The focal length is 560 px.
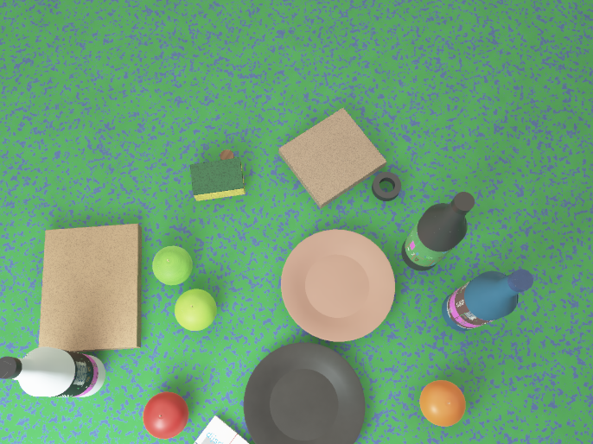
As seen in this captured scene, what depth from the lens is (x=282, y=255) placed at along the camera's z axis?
1.106 meters

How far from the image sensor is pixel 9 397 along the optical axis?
102.2 cm

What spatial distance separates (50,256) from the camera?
1074 millimetres

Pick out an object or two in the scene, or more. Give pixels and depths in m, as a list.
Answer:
- box (92, 288): 1.055 m
- bottle (485, 299): 0.868 m

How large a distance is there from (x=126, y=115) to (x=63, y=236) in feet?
0.975

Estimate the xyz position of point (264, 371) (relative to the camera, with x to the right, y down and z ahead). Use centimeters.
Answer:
(-5.8, 27.8, 102.3)

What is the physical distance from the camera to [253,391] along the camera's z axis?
101.1 cm

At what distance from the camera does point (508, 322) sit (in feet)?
3.498

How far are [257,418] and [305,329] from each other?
0.182m

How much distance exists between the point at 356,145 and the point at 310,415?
539 mm

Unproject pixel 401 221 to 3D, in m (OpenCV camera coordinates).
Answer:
(0.213, -0.001, 1.127)

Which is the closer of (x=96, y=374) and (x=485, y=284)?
(x=485, y=284)

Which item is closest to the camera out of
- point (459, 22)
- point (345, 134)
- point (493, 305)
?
point (493, 305)

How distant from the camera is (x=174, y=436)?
3.182 feet

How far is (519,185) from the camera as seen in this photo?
1.151 metres

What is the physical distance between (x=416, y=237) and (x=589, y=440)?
1.594 feet

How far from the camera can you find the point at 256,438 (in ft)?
3.225
